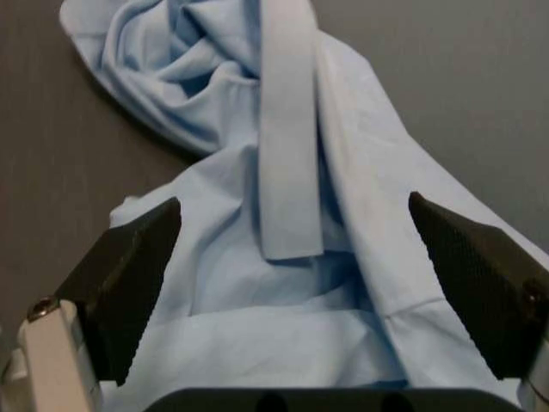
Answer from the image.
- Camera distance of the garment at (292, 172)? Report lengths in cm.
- 20.8 cm
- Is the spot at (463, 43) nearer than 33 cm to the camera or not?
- nope
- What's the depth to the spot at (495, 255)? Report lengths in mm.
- 81 mm
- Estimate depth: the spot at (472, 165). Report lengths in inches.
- 19.0 in
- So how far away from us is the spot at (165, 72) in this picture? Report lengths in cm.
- 23.3 cm
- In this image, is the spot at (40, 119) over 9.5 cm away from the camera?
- yep
